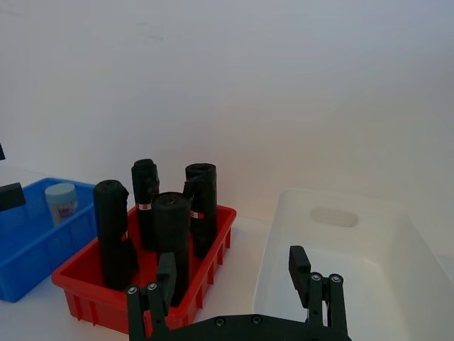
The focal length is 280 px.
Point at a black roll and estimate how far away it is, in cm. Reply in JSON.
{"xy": [171, 205], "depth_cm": 32.2}
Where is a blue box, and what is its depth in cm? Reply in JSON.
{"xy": [35, 245], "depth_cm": 39.2}
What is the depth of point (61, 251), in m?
0.44
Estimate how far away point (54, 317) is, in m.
0.37
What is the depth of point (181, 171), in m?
0.62
